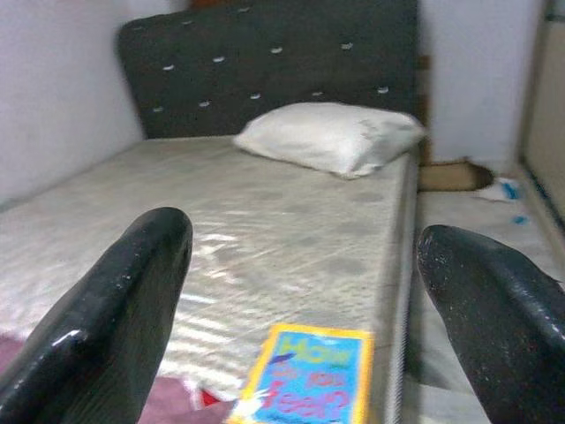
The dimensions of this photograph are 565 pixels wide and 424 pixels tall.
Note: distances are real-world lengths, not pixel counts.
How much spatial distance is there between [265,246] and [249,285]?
136 mm

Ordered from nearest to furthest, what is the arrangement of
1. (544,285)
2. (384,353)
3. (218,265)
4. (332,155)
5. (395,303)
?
1. (544,285)
2. (384,353)
3. (395,303)
4. (218,265)
5. (332,155)

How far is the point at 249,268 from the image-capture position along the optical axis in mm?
747

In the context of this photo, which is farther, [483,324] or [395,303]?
[395,303]

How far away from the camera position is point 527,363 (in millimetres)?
61

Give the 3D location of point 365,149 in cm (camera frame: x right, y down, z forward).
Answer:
(23.6, -18.2, 104.7)

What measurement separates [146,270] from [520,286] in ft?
0.230

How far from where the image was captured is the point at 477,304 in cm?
7.5

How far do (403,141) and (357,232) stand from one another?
48.0cm

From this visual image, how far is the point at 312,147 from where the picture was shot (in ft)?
3.774

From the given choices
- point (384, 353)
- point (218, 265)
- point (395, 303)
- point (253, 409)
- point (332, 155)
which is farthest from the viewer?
point (332, 155)

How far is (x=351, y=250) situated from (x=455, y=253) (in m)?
0.675

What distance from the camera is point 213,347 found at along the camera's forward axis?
573 mm

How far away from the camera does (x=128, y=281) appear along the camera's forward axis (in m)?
0.066

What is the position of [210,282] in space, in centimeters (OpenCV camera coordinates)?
(-14.8, 14.1, 72.4)

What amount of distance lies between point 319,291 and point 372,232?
21.7 cm

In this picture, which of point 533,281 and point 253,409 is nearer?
point 533,281

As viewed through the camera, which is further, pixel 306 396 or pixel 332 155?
pixel 332 155

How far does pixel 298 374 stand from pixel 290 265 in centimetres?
27.1

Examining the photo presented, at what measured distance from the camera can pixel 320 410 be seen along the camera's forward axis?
1.434 feet

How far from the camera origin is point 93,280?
0.065m

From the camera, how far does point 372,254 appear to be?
726 millimetres

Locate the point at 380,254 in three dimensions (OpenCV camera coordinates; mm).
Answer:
(193, 86, 723)
